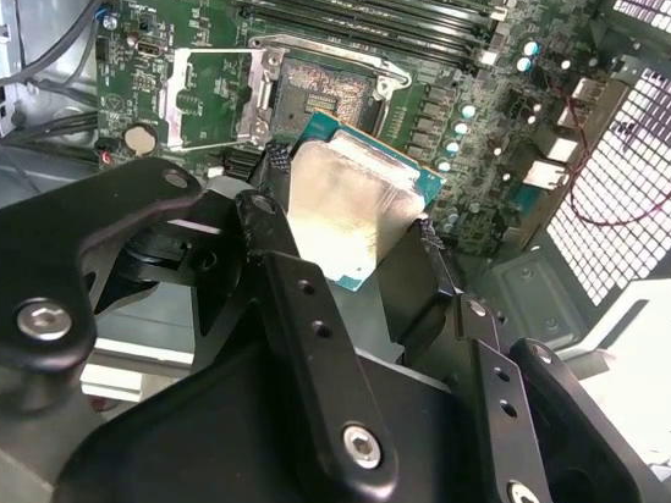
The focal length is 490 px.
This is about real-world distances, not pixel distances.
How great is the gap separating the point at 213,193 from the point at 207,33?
0.212 metres

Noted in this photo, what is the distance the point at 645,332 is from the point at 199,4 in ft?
0.980

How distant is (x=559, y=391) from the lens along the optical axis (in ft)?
0.339

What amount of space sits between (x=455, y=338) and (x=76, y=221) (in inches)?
3.12

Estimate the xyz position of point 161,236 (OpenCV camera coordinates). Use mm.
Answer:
(-36, -3, 99)

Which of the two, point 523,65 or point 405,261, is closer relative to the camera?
point 405,261

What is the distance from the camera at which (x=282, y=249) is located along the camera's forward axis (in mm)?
96

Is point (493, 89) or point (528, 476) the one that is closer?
point (528, 476)

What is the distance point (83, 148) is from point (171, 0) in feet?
0.444

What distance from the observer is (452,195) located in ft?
1.164

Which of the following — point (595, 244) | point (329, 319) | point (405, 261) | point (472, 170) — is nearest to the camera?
point (329, 319)

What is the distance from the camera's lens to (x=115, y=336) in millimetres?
231

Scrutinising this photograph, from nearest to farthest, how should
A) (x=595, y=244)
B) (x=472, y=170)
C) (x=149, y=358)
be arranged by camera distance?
1. (x=149, y=358)
2. (x=595, y=244)
3. (x=472, y=170)

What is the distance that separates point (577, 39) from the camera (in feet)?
0.952

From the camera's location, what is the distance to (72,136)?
1.099 feet

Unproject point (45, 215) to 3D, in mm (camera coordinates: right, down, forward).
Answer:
(-47, -6, 75)

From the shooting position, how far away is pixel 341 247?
0.490 ft

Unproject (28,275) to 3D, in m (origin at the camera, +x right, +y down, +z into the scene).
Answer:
(-0.043, 0.003, 0.065)

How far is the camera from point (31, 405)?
0.194ft

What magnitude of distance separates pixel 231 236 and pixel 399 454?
57mm

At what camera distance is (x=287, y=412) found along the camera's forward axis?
0.069 meters

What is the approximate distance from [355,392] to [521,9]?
0.284m

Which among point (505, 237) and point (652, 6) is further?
point (505, 237)
